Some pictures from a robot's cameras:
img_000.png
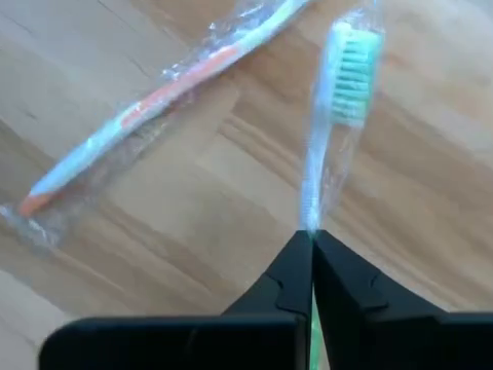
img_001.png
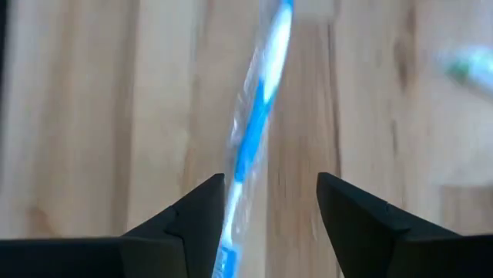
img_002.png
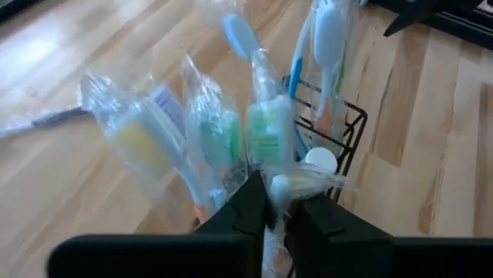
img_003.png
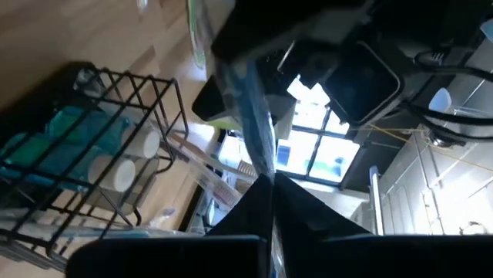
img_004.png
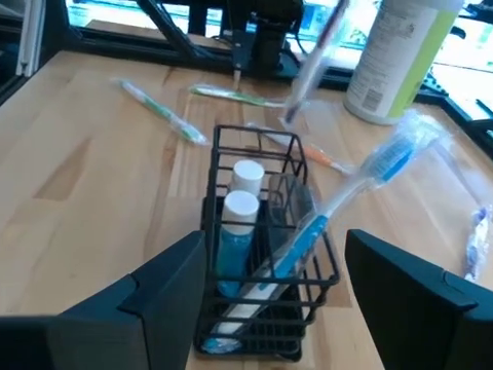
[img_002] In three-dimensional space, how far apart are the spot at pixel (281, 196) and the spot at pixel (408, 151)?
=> 28.3 centimetres
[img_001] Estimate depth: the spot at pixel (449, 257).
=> 4.4 centimetres
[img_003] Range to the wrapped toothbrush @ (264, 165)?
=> 10.3 centimetres
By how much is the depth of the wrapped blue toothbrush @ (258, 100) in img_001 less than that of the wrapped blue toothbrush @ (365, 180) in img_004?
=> 3.2 centimetres
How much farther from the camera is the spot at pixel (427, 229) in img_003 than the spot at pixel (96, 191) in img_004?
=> 277.4 centimetres
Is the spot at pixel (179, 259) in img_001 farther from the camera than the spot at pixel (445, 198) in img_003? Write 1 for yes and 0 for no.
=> 0
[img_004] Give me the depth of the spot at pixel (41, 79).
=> 49.4 centimetres
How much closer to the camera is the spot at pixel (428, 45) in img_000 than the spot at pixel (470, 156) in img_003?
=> 264.0 centimetres
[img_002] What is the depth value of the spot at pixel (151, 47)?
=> 32.4 centimetres
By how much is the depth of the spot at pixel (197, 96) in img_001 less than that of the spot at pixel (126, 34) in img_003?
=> 13.9 centimetres
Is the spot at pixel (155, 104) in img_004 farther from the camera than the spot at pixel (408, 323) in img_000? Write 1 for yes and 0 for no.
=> 1
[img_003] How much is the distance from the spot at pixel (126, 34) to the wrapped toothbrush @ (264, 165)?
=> 28.0 centimetres
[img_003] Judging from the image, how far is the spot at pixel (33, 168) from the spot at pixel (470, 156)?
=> 371.0 centimetres
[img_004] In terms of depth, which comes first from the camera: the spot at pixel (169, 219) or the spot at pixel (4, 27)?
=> the spot at pixel (169, 219)
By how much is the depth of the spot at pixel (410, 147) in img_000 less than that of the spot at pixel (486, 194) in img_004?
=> 31.0 centimetres
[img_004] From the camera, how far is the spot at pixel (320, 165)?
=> 44.6 centimetres
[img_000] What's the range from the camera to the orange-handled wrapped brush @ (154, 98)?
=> 15.5 centimetres
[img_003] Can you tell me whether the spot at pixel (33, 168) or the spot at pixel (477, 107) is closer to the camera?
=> the spot at pixel (33, 168)
